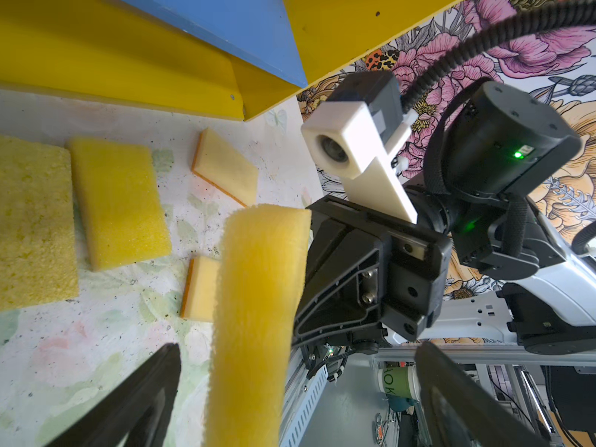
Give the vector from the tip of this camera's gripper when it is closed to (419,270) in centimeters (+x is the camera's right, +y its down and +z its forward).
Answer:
(7.4, -2.1, 5.7)

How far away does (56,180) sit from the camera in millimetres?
209

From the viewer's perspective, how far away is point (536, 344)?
347 mm

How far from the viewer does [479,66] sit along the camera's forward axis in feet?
1.99

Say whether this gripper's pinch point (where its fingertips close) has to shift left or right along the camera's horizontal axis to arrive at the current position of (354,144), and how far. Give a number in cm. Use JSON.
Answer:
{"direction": "right", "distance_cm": 2.6}

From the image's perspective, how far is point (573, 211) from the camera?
585 mm

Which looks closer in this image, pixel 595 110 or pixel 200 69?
pixel 200 69

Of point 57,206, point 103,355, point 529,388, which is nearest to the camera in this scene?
point 57,206

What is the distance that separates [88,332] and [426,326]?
0.27 meters

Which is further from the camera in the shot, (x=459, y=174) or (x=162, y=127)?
(x=162, y=127)

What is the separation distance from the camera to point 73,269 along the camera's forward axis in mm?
209

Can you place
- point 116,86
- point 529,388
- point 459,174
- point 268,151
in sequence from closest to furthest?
point 459,174, point 116,86, point 268,151, point 529,388

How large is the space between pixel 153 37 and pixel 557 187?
2.825ft

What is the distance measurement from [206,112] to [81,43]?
0.512 ft

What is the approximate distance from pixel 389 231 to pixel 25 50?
0.33 m

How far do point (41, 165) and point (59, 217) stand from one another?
4.1 cm

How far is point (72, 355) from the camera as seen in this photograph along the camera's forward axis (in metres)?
0.21

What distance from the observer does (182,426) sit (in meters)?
0.27

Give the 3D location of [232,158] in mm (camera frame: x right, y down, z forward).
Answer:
(-103, -97, 398)

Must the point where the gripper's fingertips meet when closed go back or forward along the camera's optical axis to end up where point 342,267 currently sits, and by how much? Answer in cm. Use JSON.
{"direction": "forward", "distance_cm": 5.0}

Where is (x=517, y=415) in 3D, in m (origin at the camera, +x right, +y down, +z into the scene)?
(0.630, 0.511, 0.733)

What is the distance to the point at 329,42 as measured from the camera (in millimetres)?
383

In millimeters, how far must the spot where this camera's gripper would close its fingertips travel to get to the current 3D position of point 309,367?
443

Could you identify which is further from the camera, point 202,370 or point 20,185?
point 202,370

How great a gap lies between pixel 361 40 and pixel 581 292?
394 mm

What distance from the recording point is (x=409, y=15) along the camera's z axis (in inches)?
13.06

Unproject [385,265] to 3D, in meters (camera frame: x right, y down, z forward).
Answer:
(0.055, 0.024, 0.159)
